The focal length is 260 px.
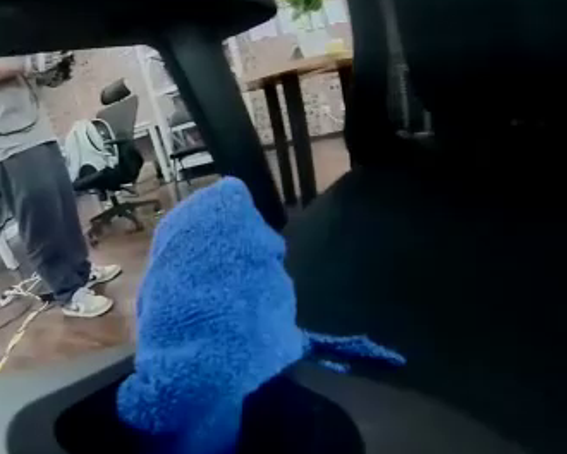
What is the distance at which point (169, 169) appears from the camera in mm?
2472

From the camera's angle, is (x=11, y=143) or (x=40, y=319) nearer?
(x=11, y=143)

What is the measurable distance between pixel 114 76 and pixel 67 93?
736mm

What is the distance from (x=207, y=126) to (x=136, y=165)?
1.776 m

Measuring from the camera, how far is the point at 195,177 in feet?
7.992

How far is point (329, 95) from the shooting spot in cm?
258.6

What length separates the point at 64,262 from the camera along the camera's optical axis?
80.0cm

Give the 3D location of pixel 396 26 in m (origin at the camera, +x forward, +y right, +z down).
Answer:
(0.266, 0.146, -0.223)

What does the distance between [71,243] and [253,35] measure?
286.8 cm

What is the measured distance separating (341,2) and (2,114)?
323.6cm

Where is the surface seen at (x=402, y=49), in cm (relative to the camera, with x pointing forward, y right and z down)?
(27.7, 15.2, -19.9)

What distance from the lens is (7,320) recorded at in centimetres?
81.6

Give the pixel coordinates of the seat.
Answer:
(499, 315)

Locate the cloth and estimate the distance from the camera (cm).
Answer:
(212, 306), 7.4 cm

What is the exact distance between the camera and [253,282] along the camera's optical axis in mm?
83

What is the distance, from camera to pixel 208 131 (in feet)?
0.628

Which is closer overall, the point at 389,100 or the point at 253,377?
the point at 253,377

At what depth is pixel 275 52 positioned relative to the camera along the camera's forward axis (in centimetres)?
264.9

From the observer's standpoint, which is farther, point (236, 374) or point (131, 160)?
point (131, 160)
